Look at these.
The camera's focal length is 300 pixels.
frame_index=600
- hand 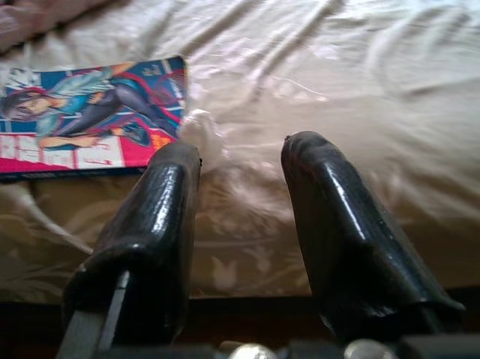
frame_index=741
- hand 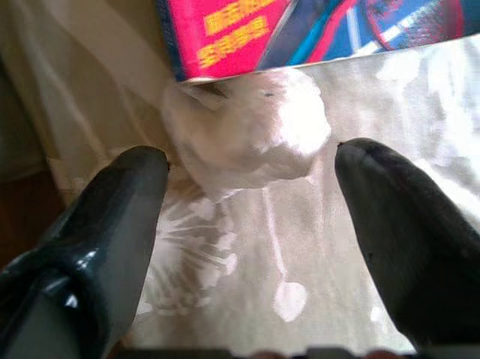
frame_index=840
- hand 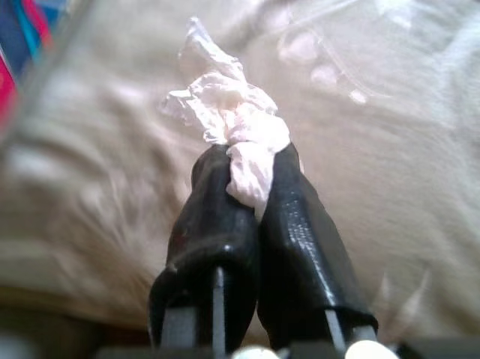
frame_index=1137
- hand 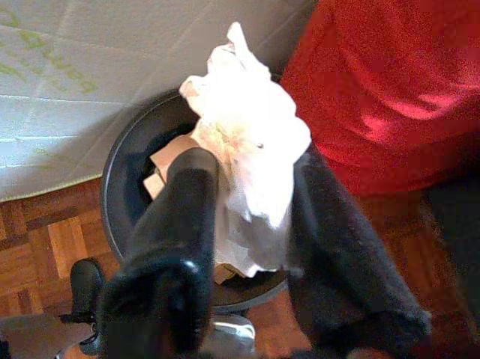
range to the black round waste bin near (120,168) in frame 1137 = 40.2 cm.
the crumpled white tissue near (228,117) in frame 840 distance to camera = 8.9 cm.
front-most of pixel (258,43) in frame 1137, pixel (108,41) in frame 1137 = Pixel (108,41) in frame 1137.
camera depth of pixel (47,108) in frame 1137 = 34.1 cm.
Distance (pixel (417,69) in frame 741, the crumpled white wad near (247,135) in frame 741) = 9.4 cm.
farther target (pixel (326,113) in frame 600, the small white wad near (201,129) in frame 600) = Pixel (326,113) in frame 600.
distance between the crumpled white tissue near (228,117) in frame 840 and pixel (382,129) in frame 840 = 10.9 cm.
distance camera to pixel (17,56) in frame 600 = 39.4 cm.
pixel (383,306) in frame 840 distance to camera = 15.2 cm.
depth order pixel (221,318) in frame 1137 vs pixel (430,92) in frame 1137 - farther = Pixel (221,318) in frame 1137.
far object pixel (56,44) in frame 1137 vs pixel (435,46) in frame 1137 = Pixel (56,44) in frame 1137.
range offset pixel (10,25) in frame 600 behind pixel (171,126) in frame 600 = 9.2 cm.
